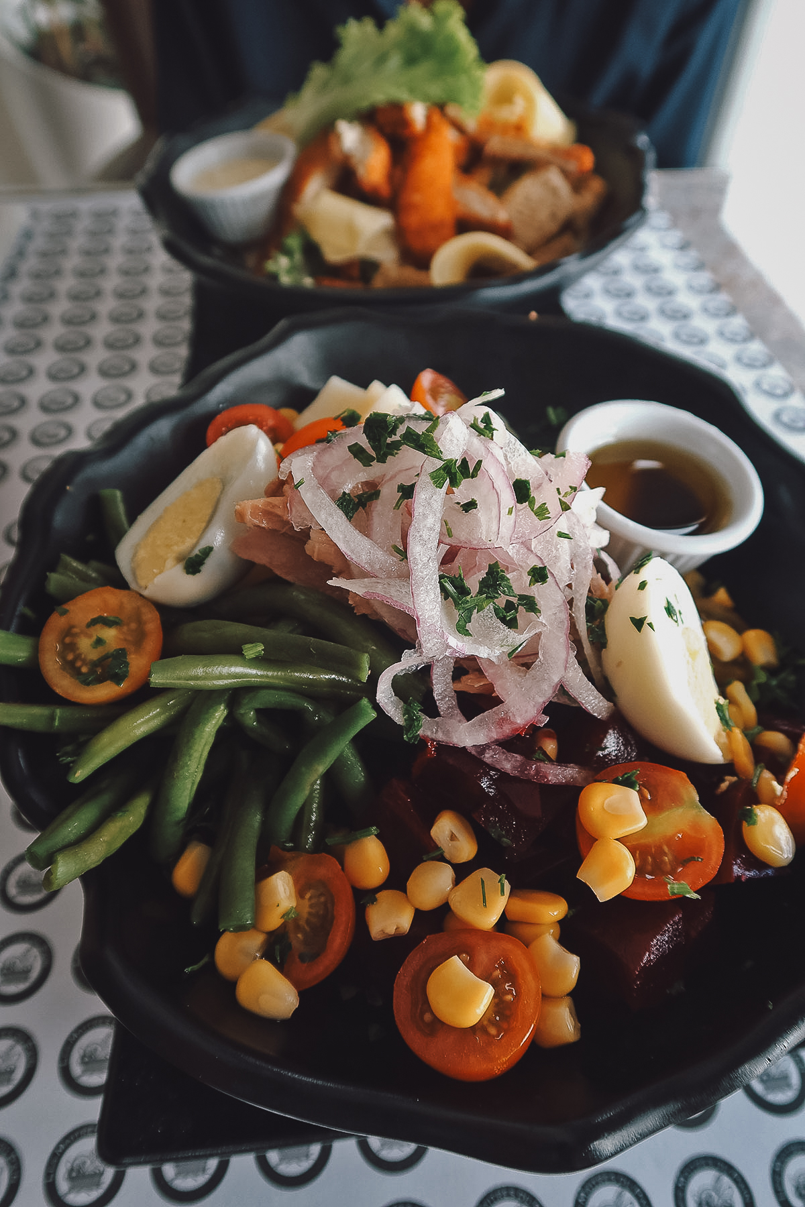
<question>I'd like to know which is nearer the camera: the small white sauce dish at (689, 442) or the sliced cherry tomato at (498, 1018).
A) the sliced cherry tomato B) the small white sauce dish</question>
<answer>A</answer>
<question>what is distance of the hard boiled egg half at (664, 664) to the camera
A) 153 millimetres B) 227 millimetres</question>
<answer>B</answer>
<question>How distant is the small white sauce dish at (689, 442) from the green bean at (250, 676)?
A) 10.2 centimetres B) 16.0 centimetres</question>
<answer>B</answer>
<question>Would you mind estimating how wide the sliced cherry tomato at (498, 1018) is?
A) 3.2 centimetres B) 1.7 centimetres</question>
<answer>A</answer>
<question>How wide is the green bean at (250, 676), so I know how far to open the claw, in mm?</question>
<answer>7 millimetres</answer>
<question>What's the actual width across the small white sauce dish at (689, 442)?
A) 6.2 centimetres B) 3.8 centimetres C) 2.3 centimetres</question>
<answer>A</answer>
